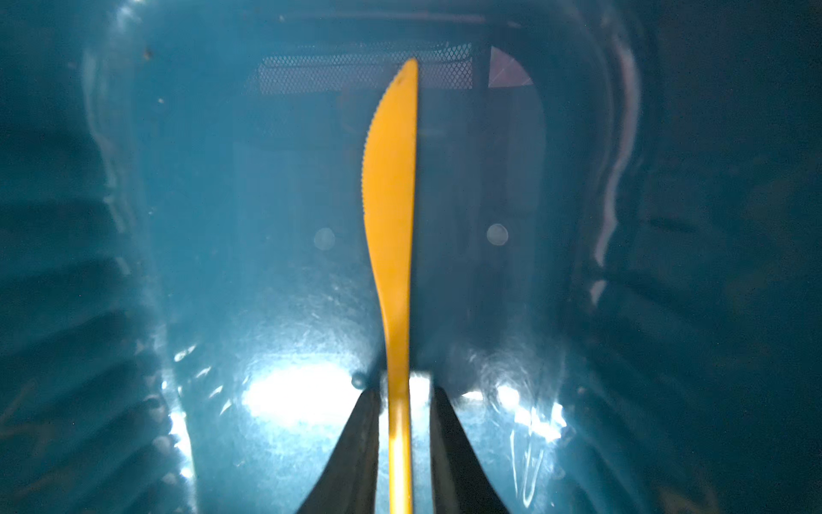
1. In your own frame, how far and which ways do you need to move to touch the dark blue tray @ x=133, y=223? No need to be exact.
left 0.08 m; up 0.06 m; forward 0.01 m
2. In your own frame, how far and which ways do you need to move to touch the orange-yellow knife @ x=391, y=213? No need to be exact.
left 0.00 m; up 0.06 m; forward 0.01 m
